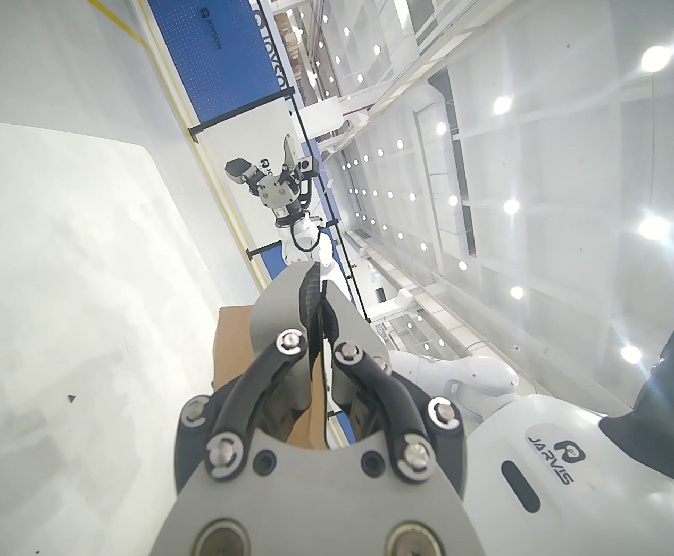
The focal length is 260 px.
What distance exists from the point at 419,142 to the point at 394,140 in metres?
0.971

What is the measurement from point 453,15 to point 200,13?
3679 millimetres

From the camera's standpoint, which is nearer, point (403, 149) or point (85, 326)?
point (85, 326)

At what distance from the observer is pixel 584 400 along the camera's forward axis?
4.140 m

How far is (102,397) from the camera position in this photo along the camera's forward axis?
253mm

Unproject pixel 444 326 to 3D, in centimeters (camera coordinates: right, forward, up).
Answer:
(261.4, 626.4, -117.4)

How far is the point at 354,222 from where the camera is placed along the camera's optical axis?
887.4cm

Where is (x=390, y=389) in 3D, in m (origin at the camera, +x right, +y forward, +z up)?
(0.015, 0.073, -0.032)

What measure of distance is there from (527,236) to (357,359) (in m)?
5.426

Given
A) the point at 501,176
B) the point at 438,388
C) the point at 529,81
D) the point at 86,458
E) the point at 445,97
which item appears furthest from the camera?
the point at 445,97

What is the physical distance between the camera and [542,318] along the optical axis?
4.581m

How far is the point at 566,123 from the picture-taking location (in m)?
3.315

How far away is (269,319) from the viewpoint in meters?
0.100

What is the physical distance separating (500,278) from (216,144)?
17.800ft

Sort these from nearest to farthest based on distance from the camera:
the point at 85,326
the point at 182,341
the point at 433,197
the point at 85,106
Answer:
the point at 85,326, the point at 182,341, the point at 85,106, the point at 433,197

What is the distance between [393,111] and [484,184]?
123.10 inches

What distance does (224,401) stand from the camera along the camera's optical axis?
0.073 m

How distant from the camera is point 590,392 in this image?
158.88 inches

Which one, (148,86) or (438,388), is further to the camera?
(148,86)

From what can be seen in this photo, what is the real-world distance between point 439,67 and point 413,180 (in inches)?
94.23

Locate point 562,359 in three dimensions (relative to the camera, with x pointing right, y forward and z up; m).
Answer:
(3.930, 4.400, -1.411)

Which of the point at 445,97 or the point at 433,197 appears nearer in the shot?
the point at 445,97

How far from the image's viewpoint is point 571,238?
12.411 ft
